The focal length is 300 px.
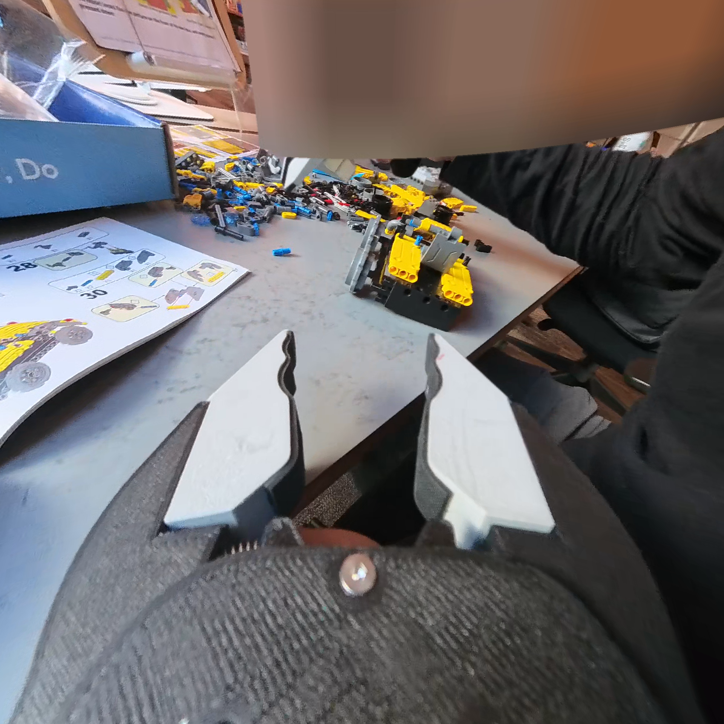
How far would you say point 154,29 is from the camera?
0.408 m

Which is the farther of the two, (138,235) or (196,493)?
(138,235)

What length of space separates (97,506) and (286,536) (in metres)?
0.099

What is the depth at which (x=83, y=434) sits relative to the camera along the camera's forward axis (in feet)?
0.416

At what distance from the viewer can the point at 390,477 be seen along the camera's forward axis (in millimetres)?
226

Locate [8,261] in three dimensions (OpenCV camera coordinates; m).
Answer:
(-0.208, -0.059, 0.179)

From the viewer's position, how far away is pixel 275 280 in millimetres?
244

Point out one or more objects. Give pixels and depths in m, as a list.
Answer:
- partly built yellow vehicle (414, 273): 0.233 m
- worktop (321, 352): 0.198 m
- open instruction booklet (98, 297): 0.174 m

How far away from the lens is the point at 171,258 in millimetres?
225

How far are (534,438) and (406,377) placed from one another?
0.408ft

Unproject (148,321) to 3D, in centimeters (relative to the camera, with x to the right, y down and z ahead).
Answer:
(-12.0, -2.3, 17.0)

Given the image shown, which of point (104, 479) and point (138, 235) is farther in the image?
point (138, 235)

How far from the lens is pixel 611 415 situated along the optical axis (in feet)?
4.350

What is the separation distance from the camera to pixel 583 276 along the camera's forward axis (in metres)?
0.989

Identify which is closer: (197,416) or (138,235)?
(197,416)

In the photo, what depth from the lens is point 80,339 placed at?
0.471 ft

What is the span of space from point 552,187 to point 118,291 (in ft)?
1.342

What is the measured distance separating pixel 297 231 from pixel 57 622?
32.3 cm
